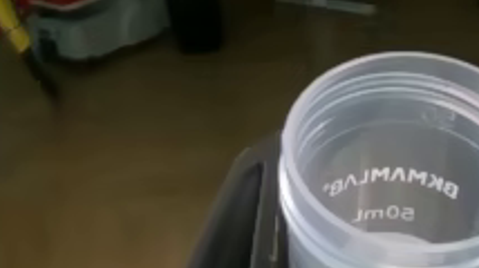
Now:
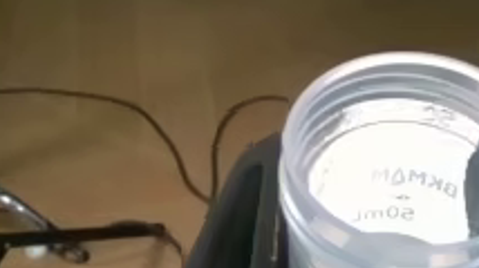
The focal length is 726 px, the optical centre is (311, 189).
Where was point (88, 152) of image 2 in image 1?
out of view
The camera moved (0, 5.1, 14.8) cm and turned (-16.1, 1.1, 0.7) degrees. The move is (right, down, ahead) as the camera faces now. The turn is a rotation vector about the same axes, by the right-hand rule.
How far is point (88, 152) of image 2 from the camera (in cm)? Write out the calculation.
In image 1: out of view, so can't triangulate
Depth by eye: about 143.5 cm
